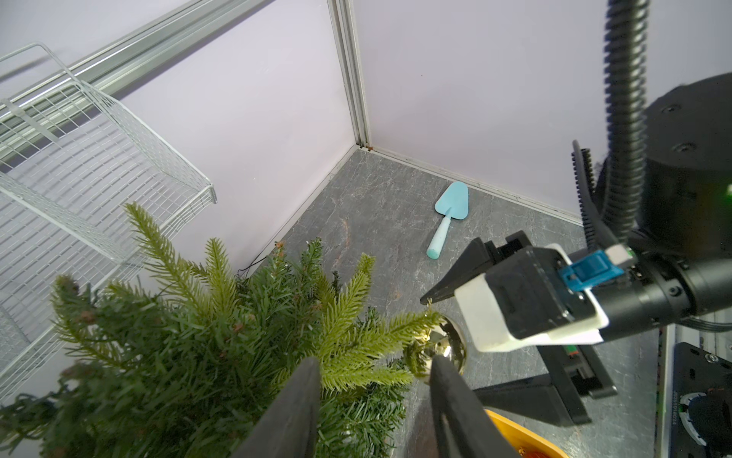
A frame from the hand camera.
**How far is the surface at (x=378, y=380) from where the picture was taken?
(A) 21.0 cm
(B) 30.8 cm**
A

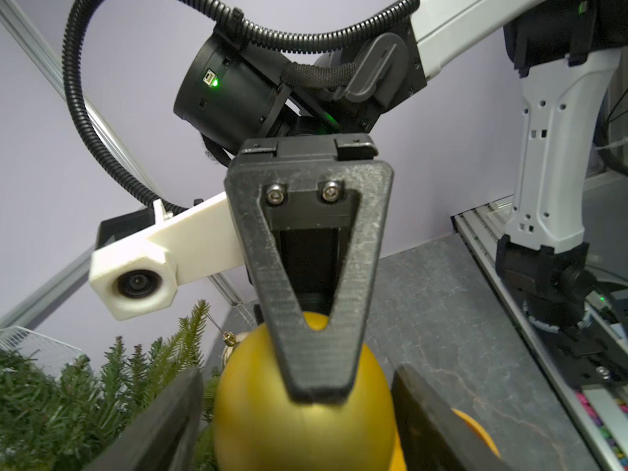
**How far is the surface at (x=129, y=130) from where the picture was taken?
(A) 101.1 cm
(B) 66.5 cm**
B

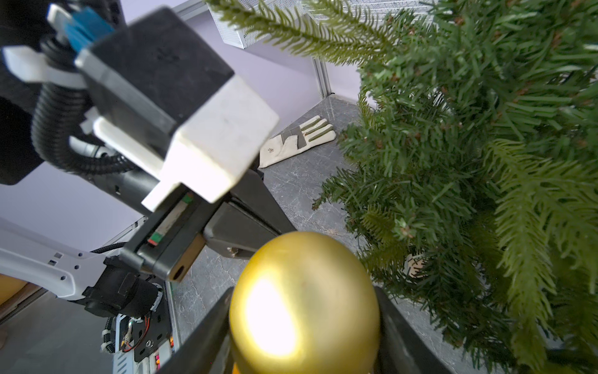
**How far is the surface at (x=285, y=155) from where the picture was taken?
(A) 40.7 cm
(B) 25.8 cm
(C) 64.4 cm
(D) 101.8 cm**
C

